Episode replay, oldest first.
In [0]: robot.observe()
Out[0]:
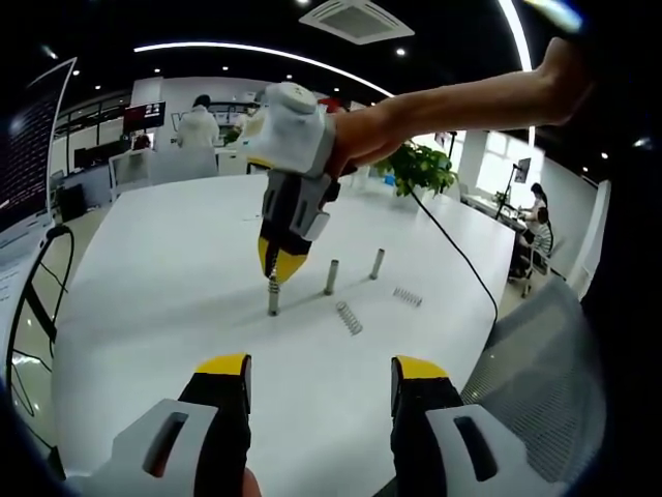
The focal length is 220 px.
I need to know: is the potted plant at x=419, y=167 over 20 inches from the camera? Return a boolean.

true

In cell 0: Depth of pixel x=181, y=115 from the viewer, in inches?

141 inches

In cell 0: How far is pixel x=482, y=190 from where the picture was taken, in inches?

166 inches

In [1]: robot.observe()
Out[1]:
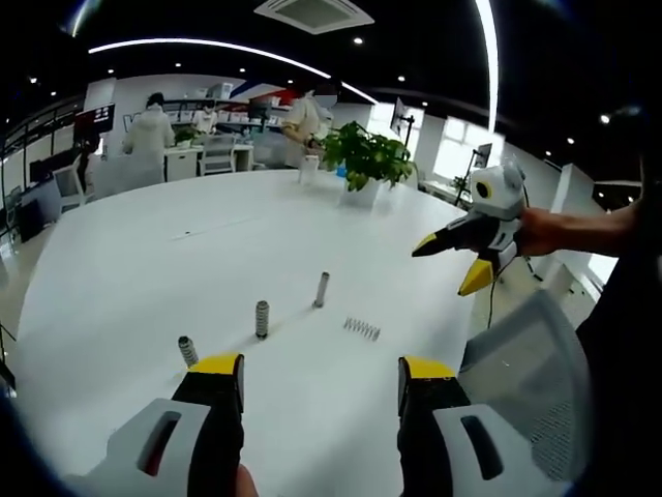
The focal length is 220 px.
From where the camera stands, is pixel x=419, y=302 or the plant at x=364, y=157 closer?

pixel x=419, y=302

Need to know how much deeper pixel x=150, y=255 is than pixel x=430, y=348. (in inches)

2 inches

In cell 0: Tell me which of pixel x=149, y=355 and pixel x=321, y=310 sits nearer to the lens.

pixel x=149, y=355

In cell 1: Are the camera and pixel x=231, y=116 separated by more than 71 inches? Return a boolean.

true

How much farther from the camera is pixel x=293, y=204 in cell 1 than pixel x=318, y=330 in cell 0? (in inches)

18 inches

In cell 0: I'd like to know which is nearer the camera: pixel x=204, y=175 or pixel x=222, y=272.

pixel x=222, y=272

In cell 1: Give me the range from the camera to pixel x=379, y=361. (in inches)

10 inches

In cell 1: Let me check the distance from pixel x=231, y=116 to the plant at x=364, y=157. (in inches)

210 inches

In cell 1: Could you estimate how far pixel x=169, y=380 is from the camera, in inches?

7 inches

